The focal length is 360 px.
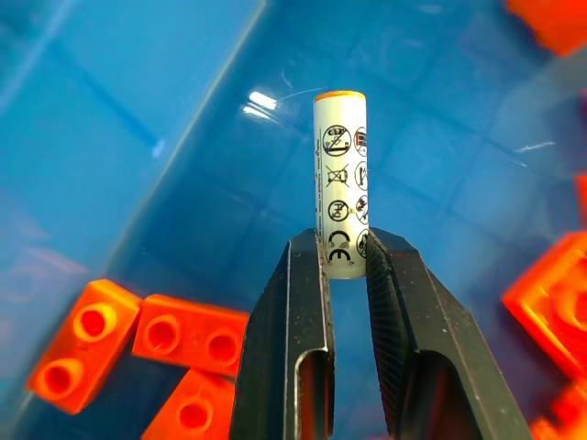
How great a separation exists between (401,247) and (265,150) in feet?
0.183

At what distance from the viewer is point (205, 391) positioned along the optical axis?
0.330 feet

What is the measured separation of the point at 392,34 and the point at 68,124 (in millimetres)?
113

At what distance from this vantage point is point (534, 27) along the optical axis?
0.135 meters

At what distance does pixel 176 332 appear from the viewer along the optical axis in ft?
0.338

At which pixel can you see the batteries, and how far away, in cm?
[339,173], 9.7 cm

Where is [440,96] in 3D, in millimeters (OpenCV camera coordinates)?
(55, -44, 130)

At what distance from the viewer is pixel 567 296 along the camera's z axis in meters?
0.111

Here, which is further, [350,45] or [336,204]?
[350,45]

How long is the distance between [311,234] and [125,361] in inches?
2.68

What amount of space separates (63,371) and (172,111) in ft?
0.262

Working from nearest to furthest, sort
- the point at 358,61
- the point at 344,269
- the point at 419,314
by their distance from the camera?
the point at 419,314
the point at 344,269
the point at 358,61

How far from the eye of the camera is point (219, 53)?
0.115 metres

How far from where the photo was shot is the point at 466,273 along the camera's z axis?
0.119m

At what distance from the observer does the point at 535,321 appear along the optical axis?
10.9 cm

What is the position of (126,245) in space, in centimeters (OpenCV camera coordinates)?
(-5.1, 0.8, 11.3)

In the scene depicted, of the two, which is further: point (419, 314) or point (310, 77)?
point (310, 77)

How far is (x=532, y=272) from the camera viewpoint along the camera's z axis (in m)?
0.119
